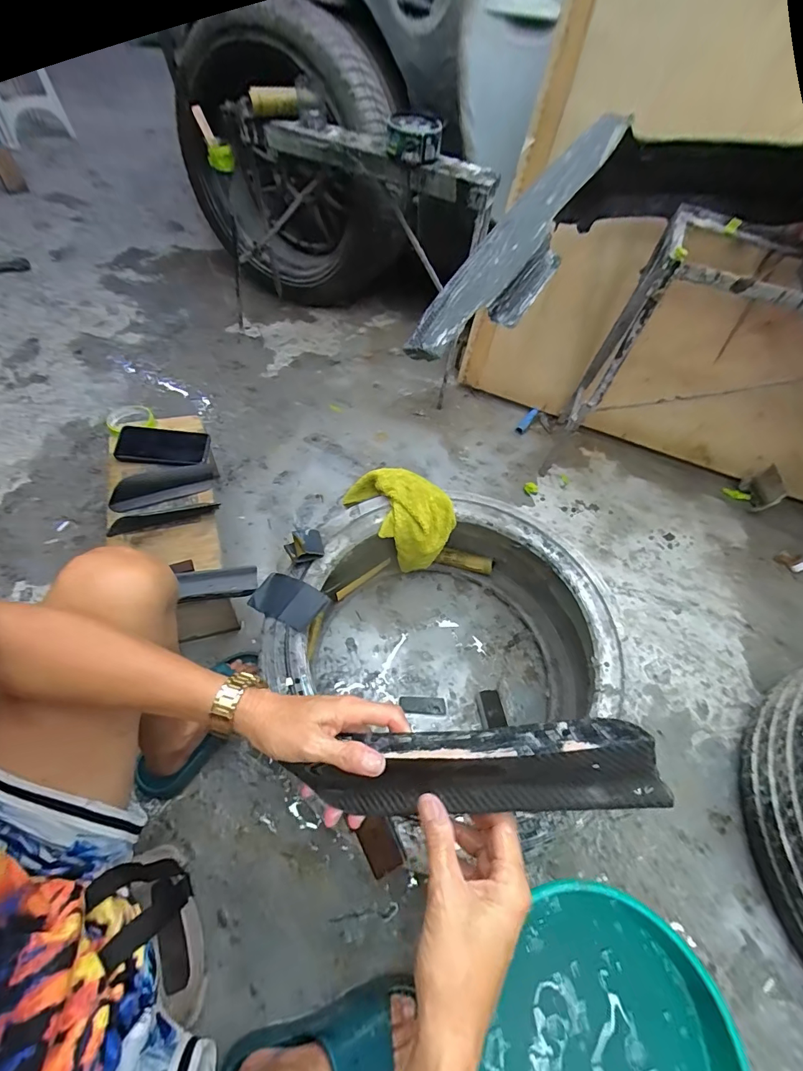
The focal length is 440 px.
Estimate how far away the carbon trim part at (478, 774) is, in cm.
32.3
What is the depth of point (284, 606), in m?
0.672
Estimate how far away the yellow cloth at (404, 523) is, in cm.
85.3
